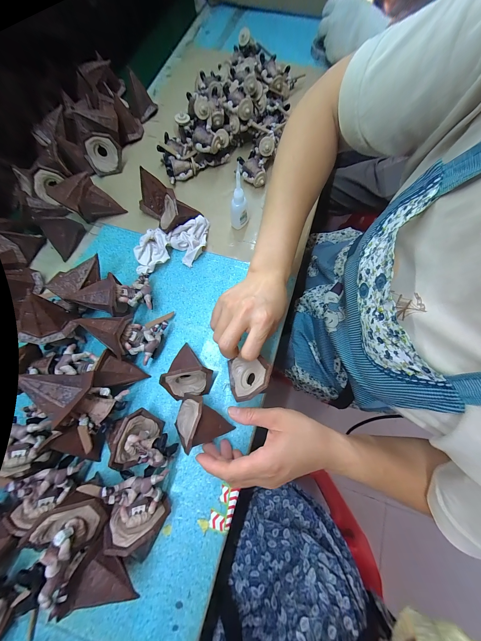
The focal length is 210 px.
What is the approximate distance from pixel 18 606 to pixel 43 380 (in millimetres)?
177

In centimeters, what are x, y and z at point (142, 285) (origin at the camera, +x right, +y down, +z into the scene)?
(-14.4, -5.1, 31.3)

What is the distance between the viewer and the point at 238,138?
1.400ft

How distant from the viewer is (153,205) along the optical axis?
0.374 meters

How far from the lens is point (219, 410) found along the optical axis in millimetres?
291

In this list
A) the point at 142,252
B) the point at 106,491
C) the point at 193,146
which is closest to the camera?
the point at 106,491

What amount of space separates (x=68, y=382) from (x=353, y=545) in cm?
66.6

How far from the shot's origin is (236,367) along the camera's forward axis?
0.927 feet

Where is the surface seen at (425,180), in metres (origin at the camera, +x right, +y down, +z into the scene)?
(0.173, -0.131, 0.199)

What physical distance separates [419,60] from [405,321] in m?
0.210

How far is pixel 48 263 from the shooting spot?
372 millimetres

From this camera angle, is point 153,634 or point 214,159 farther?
point 214,159

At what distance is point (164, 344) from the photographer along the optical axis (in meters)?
0.322

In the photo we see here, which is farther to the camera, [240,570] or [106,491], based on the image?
[240,570]

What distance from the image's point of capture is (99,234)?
1.267 ft

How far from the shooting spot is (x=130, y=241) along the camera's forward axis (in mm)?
377

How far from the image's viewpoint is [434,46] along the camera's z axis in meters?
0.162

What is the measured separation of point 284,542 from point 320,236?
2.098 feet

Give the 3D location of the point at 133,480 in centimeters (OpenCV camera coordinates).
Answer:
(-11.5, 17.2, 22.9)

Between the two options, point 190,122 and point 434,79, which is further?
point 190,122

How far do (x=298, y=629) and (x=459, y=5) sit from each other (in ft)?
2.091

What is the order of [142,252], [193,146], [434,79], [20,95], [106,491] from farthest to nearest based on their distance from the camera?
[20,95] → [193,146] → [142,252] → [106,491] → [434,79]
